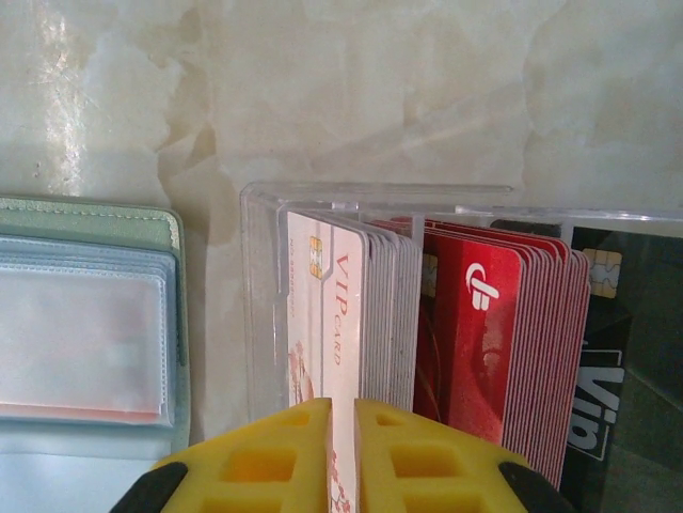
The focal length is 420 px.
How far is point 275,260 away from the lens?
0.148 m

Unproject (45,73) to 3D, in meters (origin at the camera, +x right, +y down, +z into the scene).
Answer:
(-0.096, -0.061, 0.134)

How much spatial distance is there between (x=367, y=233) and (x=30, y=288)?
0.387 feet

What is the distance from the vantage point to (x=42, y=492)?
6.07 inches

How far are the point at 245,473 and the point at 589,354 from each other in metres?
0.085

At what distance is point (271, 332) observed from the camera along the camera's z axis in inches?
6.06

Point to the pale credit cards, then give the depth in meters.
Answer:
[331, 310], 0.110 meters

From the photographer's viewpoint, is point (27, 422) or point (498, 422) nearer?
point (498, 422)

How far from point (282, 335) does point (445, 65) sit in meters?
0.109

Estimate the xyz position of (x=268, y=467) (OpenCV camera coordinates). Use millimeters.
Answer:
(-13, 35, 72)

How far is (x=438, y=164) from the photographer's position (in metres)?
0.146

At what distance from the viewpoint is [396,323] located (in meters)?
0.098

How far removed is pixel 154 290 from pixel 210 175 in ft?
0.141

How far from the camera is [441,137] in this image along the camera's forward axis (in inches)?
5.67

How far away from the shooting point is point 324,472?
0.063 metres

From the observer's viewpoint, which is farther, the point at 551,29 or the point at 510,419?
the point at 551,29

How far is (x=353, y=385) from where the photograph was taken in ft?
0.340
